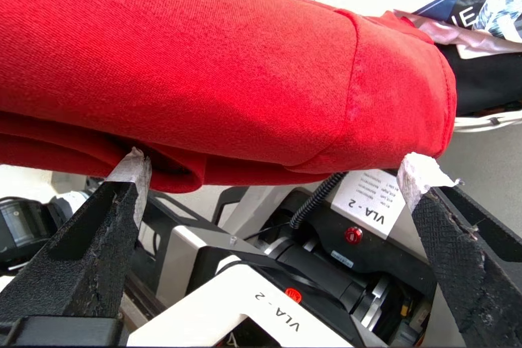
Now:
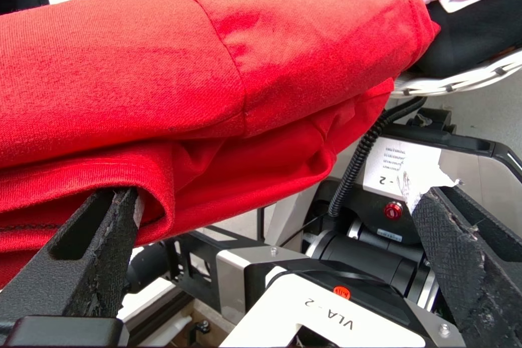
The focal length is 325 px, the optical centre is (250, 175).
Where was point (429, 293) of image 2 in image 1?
[371, 319]
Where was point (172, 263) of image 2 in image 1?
hidden
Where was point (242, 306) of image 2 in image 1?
[182, 289]
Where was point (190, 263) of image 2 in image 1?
[137, 233]
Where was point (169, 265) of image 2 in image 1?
hidden
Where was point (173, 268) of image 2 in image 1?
hidden
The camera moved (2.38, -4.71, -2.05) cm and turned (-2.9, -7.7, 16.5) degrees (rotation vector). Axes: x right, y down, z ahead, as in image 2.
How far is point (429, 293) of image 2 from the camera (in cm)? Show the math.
Same point in image 1: (371, 319)
Lens distortion: small
With the camera's turn undone = (371, 319) rotated by (2.9, 7.7, -16.5) degrees = (457, 261)
Parallax in y = 261 - 293 = -32 px
Pixels from centre = 261 - 175 = 86 px
Depth = (focal length * move down - pixels from centre * move ahead) / parallax = (325 * (-4.71) - 86 * (-2.05)) / (-32) = (-1530.75 - (-176.3)) / (-32) = -1354.45 / (-32) = 42.3 cm
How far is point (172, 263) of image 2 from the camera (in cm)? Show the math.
Same point in image 1: hidden, so can't triangulate
Depth by eye: about 55.4 cm
